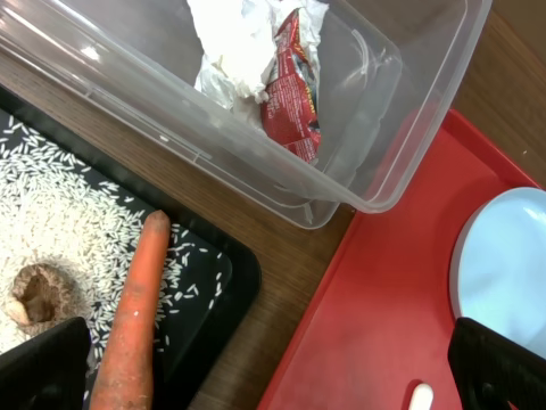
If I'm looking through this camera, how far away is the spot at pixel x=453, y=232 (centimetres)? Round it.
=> 36 cm.
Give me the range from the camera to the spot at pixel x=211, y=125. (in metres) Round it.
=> 0.24 m.
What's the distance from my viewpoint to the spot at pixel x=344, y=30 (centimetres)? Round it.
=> 32 cm.
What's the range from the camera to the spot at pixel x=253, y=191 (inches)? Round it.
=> 11 in.
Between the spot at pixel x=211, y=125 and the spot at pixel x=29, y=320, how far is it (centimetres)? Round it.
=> 16 cm.
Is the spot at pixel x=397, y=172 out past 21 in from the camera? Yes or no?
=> No.
